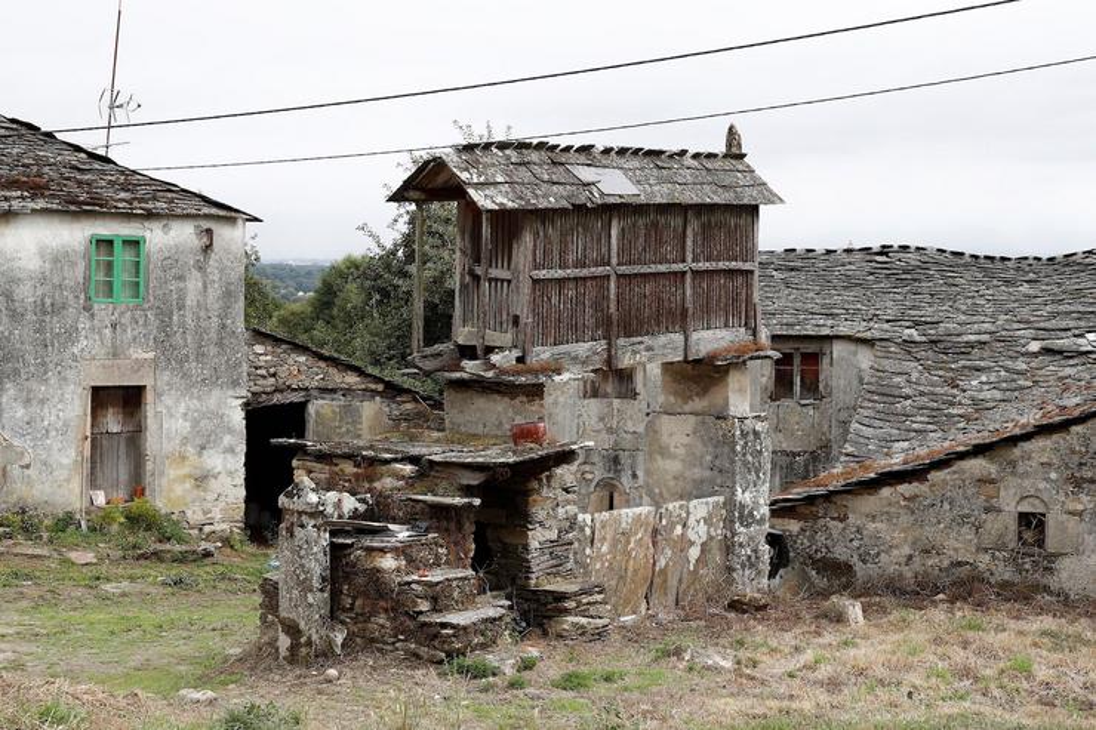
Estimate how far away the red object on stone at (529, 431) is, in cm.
1456.2
